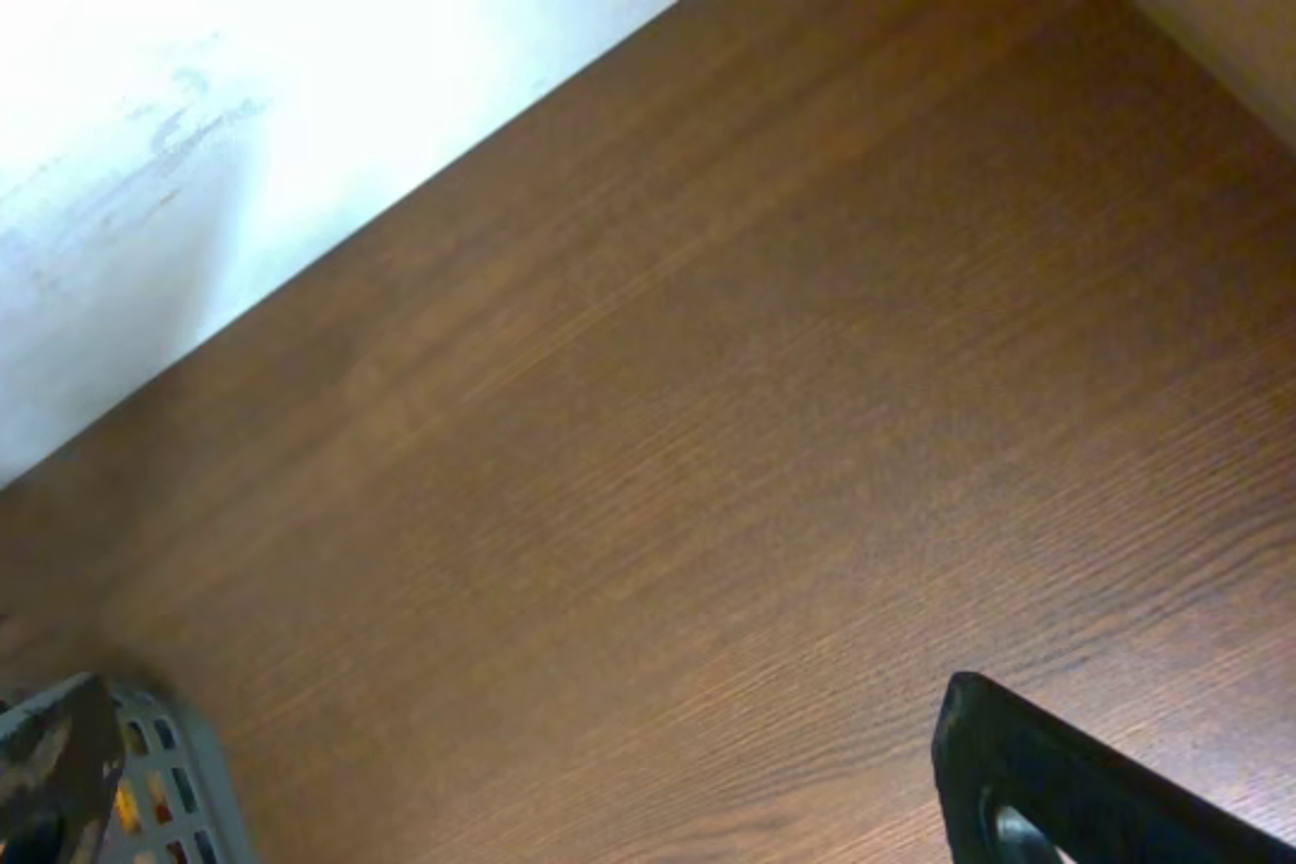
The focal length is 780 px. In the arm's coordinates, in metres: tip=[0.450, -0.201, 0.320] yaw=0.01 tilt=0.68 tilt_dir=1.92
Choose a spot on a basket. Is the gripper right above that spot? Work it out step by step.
Basket: at (164, 781)
Going straight down, the gripper lands at: (708, 622)
Error right in the image ≈ -0.298 m
Error up in the image ≈ -0.089 m
Image right, in the arm's axes = (cos(yaw), sin(yaw)) = (cos(0.01), sin(0.01)) = (1.000, 0.010)
Image up, in the arm's axes = (-sin(yaw), cos(yaw)) = (-0.010, 1.000)
Move = error right · image right + error up · image up = -0.298 · (1.000, 0.010) + (-0.089) · (-0.010, 1.000) = (-0.297, -0.092) m
Target = tip + move = (0.450, -0.201) + (-0.297, -0.092) = (0.153, -0.293) m
Distance to move = √((-0.297)² + (-0.092)²) = 0.311 m
Lined up (within 0.02 m)? 0.311 ≥ 0.02, so no
